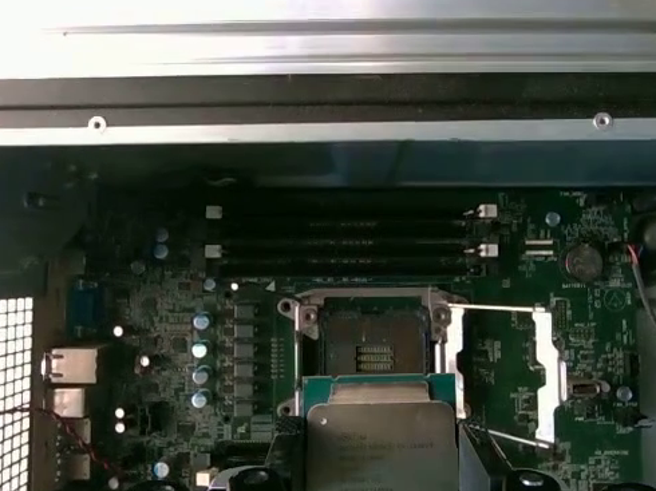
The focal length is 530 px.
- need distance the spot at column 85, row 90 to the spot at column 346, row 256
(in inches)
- 6.6in or so.
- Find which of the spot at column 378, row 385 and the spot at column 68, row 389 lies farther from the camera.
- Looks like the spot at column 68, row 389.
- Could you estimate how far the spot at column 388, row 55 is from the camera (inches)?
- It's roughly 12.1in from the lens.
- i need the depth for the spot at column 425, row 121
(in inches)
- It's about 5.6in away.
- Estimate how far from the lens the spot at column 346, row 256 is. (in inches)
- I'd say 11.3in.
